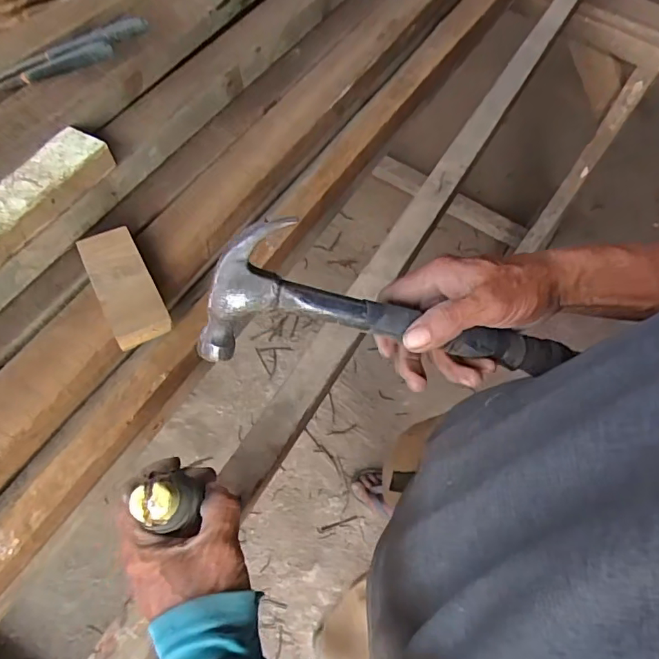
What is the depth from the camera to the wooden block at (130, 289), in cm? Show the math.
Edge pixels: (97, 234), (148, 341)
Real span across the view ≈ 11.2 cm
Apparent span = √((148 - 97)² + (341 - 234)²) = 119 px
Focal length ≈ 510 px
Depth = focal length · real span / apparent span = 510 · 11.2 / 119 = 48.0 cm
